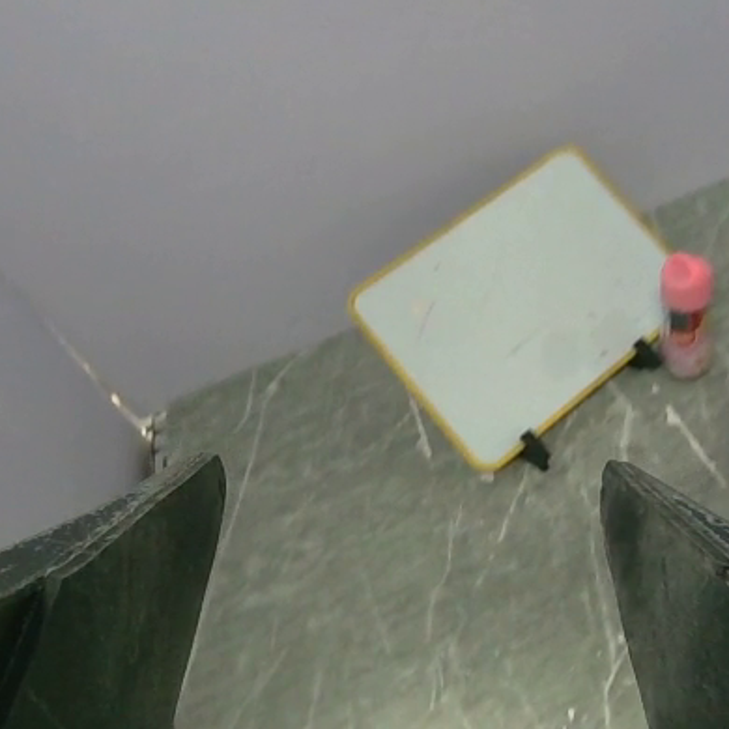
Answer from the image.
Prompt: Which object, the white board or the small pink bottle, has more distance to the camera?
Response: white board

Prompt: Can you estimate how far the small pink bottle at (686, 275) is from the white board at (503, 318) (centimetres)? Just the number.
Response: 17.1

